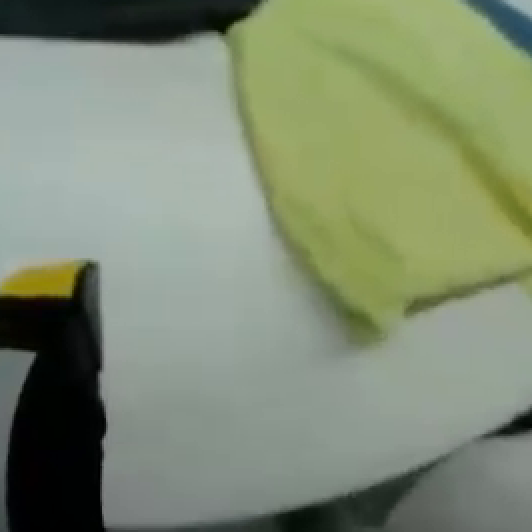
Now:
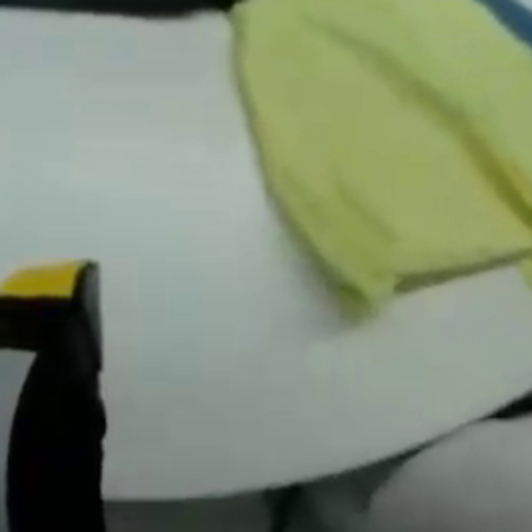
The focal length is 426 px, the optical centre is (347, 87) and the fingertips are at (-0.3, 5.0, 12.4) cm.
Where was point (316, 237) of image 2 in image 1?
[324, 268]
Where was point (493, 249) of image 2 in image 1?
[499, 266]
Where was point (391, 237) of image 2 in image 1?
[397, 258]
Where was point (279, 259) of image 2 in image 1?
[284, 284]
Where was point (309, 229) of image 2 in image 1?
[317, 259]
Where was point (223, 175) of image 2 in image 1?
[226, 202]
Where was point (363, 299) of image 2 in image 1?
[372, 325]
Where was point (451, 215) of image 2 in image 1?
[455, 232]
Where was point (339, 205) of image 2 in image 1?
[347, 233]
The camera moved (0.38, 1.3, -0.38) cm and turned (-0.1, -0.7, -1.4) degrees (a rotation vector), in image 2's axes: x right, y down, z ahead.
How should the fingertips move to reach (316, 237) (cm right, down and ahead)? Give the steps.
In image 1: (324, 268)
Lens distortion: too large to triangulate
Estimated depth ~ 21.7 cm
Right of the camera ~ -1.7 cm
Down from the camera ~ 8.0 cm
From the fingertips = (right, down, depth) - fingertips = (-1.7, 8.0, 21.7) - (-0.3, 5.0, 12.4) = (-1.4, 3.0, 9.3) cm
Between the fingers? no
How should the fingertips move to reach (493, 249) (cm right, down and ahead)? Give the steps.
In image 1: (499, 266)
Lens distortion: too large to triangulate
Estimated depth ~ 27.0 cm
Right of the camera ~ 10.2 cm
Down from the camera ~ 11.3 cm
From the fingertips = (right, down, depth) - fingertips = (10.2, 11.3, 27.0) - (-0.3, 5.0, 12.4) = (10.5, 6.3, 14.6) cm
Between the fingers? no
